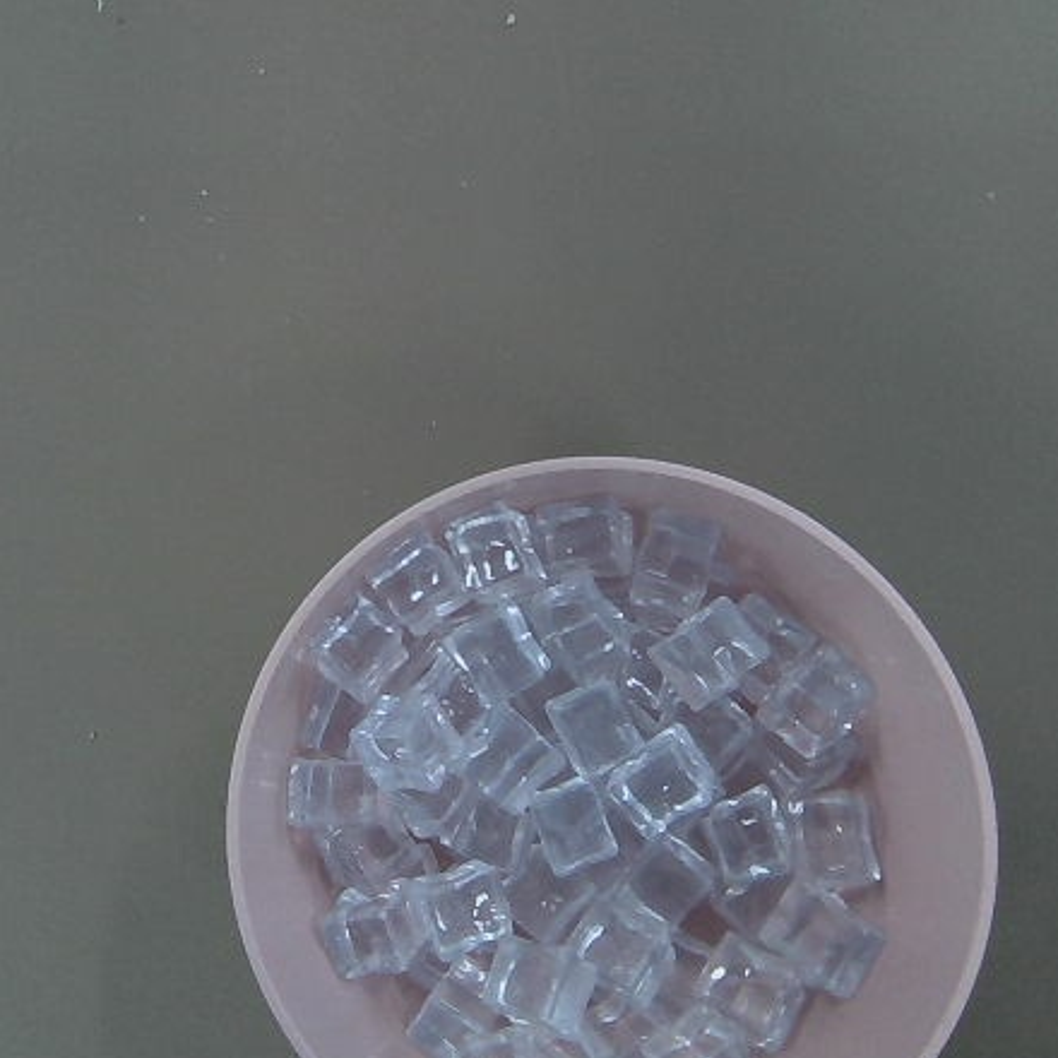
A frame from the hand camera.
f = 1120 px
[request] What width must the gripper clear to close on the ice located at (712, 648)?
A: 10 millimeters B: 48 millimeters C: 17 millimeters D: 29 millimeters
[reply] D
